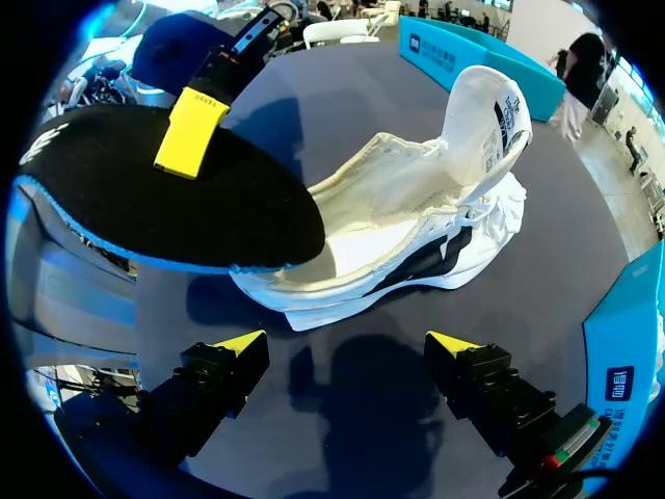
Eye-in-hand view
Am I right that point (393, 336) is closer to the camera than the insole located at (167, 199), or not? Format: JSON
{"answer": false}
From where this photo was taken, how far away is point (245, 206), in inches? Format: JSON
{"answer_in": 3.1}
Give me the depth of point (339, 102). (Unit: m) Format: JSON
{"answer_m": 0.326}
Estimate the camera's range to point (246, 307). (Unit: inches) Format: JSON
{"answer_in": 8.2}
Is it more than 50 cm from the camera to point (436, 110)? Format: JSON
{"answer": false}
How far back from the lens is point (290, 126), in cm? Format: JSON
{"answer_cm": 31.0}
